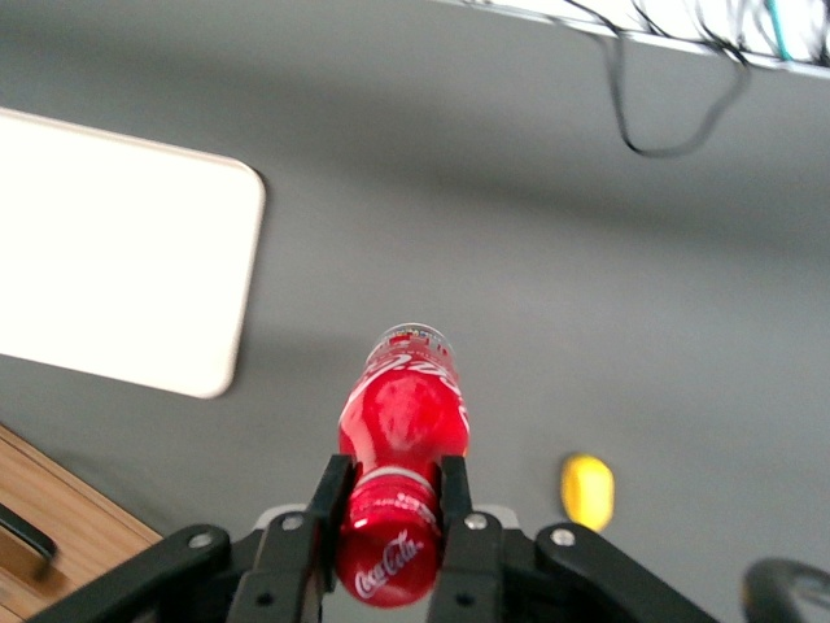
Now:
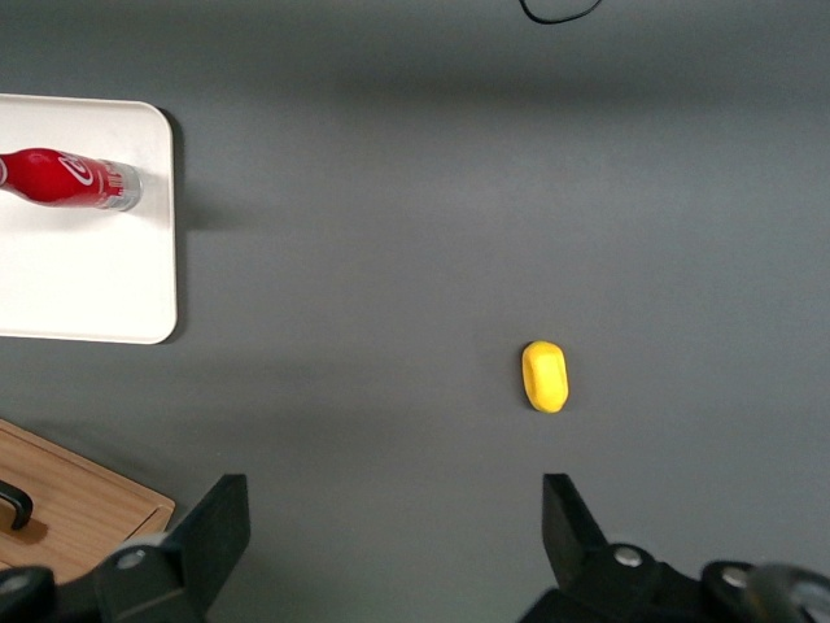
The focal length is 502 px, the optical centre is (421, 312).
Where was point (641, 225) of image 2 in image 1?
[701, 357]
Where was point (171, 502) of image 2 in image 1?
hidden
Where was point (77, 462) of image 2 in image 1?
[98, 502]
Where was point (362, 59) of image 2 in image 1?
[461, 156]
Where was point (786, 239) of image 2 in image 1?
out of view
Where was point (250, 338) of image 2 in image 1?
[300, 405]
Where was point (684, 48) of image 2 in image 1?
[767, 199]
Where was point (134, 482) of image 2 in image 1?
[151, 530]
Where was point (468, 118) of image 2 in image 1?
[553, 230]
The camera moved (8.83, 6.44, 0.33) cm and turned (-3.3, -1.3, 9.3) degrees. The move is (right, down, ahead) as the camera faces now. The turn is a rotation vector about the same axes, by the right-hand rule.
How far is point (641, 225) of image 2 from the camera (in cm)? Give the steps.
In image 1: (701, 357)
Lens distortion: small
Without the rotation = (701, 357) rotated by (3.3, 1.3, -9.3) degrees = (717, 281)
Shift in x = 717 - 641 = 76 px
Pixels from centre = 717 - 421 = 296 px
Depth = (focal length * move right - pixels from centre * move ahead) / shift = (502 * 8.83 - 296 * 0.33) / 76 = (4432.66 - 97.68) / 76 = 4334.98 / 76 = 57.0 cm
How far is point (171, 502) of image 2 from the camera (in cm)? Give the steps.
In image 1: hidden, so can't triangulate
Estimated depth: about 60.9 cm
